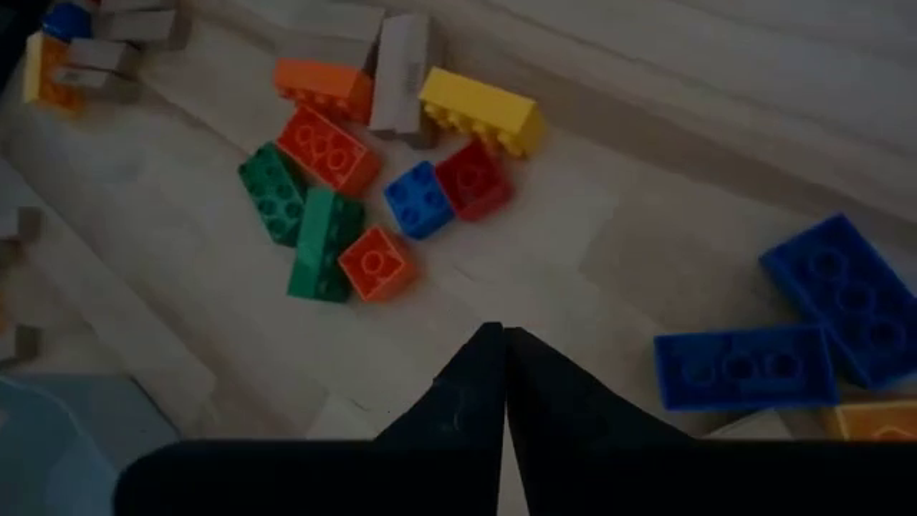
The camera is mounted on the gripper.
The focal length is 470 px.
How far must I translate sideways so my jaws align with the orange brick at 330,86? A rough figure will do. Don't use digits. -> left: nine centimetres
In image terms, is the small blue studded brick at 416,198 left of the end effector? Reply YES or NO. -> YES
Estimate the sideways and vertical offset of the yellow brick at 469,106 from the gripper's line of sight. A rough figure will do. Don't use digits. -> left: one centimetre, up: five centimetres
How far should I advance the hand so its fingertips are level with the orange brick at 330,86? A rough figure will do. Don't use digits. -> twenty centimetres
